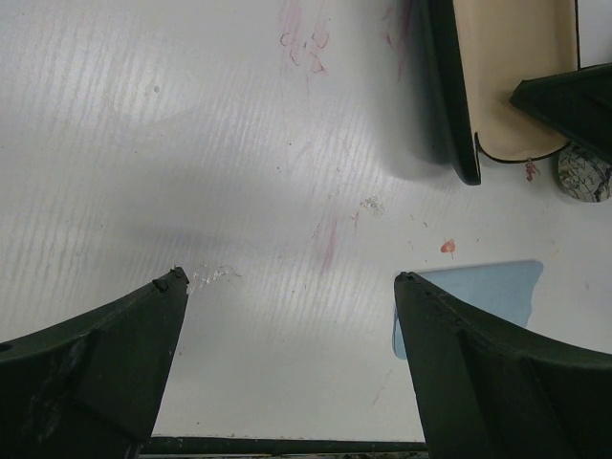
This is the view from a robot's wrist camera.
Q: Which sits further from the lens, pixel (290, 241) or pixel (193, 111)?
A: Pixel (290, 241)
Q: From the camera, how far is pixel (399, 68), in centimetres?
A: About 23.1 centimetres
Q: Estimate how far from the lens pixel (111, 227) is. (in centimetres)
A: About 19.0 centimetres
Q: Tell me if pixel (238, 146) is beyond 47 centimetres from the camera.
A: No
